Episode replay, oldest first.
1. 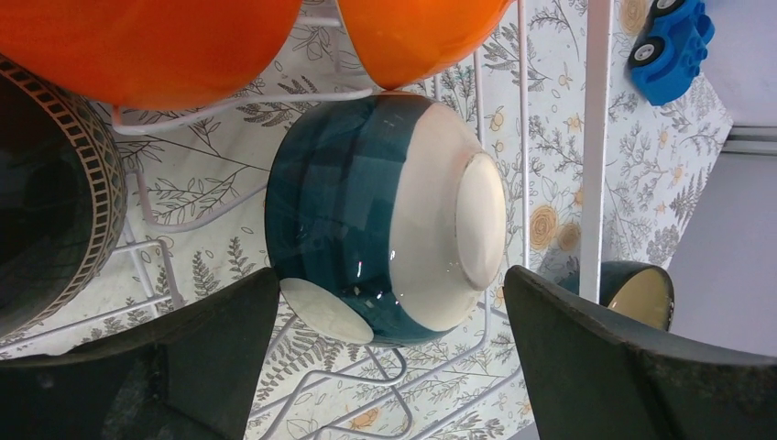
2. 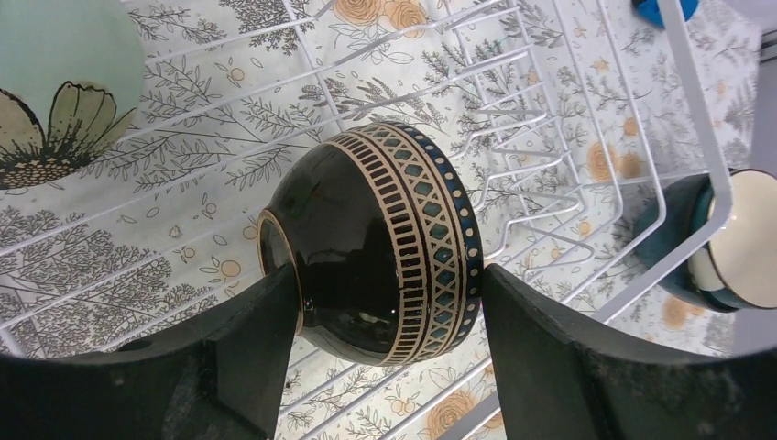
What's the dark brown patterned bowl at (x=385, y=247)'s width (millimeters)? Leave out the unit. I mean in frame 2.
68
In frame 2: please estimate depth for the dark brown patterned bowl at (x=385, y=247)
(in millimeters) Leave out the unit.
126
